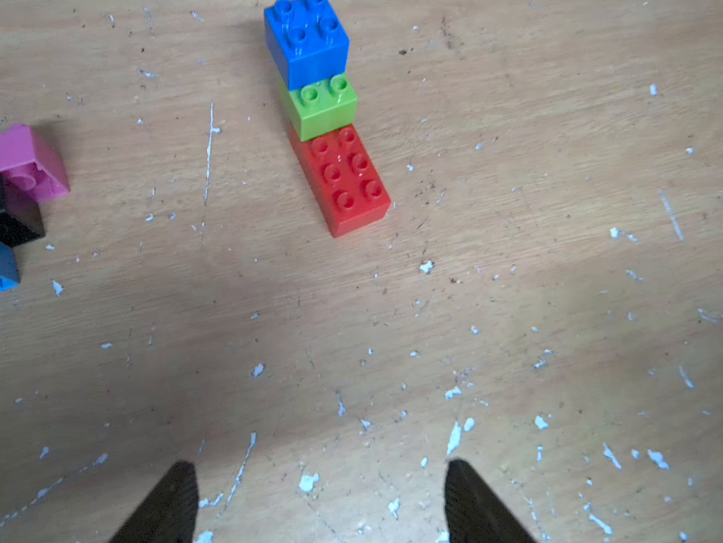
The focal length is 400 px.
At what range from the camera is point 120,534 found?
6.7 centimetres

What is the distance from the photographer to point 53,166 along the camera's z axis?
0.179m

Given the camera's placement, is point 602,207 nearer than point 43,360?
No

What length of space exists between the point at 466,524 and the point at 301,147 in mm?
171

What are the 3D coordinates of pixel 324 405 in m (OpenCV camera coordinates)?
(-0.019, 0.060, 0.195)

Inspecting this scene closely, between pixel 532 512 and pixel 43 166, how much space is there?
0.906 feet

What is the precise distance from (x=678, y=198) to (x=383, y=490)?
243 millimetres

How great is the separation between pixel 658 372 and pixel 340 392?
172 mm

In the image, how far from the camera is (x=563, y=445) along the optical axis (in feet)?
0.710

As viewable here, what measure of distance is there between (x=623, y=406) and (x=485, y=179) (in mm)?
132

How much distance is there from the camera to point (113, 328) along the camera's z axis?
0.182 metres

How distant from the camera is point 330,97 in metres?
0.193

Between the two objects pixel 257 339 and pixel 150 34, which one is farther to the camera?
pixel 150 34

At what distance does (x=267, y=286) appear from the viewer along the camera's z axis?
0.203m

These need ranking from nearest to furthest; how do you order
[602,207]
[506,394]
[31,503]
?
[31,503] < [506,394] < [602,207]

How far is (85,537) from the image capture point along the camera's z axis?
16.1 cm

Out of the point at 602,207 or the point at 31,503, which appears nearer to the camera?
the point at 31,503

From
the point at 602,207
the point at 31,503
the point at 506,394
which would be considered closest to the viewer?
the point at 31,503

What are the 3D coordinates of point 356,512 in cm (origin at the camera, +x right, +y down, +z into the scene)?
(-0.4, 10.2, 18.7)

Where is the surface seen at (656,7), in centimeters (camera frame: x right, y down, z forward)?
(21.3, -18.2, 31.5)

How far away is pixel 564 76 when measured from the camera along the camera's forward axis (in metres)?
0.280

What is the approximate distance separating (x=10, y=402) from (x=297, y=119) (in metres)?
0.182

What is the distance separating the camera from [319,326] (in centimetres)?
20.4
